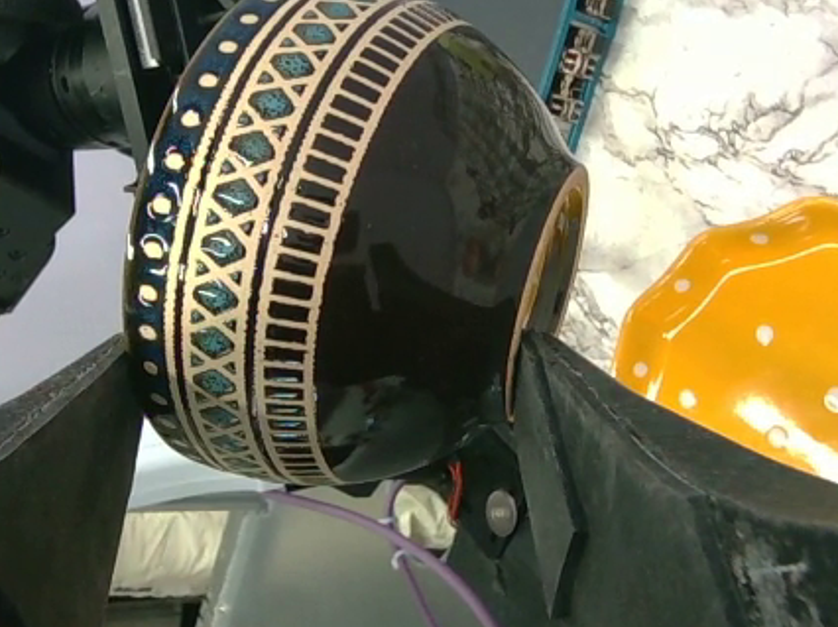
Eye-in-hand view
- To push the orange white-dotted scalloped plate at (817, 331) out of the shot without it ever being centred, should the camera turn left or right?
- Left
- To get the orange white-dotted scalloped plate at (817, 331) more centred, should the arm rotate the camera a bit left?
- No
